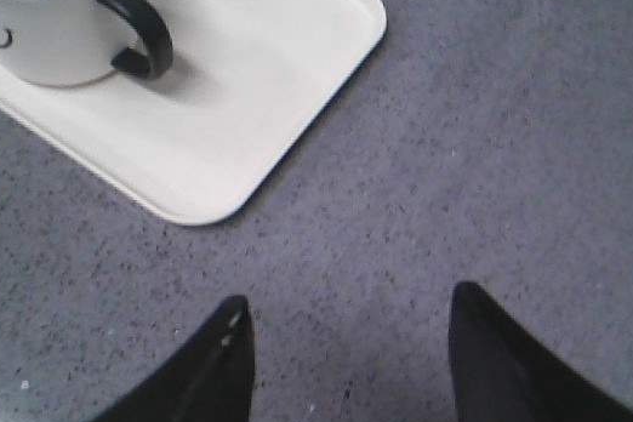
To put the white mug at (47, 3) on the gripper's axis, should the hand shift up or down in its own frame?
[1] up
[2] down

1

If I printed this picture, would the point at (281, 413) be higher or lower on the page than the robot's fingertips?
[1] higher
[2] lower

2

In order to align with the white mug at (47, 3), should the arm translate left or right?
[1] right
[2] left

2

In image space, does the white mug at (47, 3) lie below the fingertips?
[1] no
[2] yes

1

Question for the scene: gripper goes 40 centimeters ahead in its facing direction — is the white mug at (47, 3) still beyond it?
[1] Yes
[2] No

2

